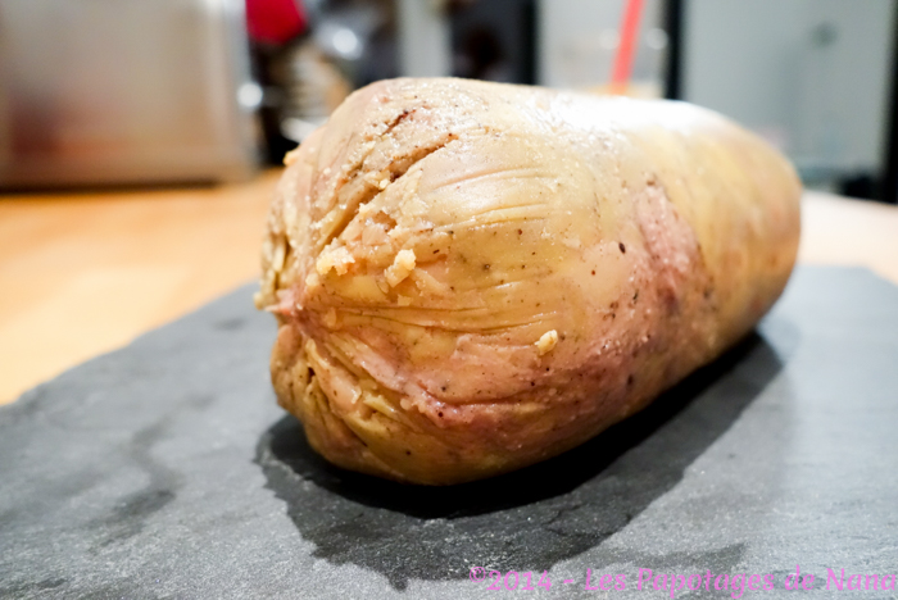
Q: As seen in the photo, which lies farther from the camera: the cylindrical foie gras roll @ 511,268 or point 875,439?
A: point 875,439
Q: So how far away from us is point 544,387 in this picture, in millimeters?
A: about 204 mm
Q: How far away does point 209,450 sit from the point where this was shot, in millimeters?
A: about 241 mm
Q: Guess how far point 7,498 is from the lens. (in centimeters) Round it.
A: about 22 cm
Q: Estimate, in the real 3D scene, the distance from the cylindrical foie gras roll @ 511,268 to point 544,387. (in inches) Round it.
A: about 1 in
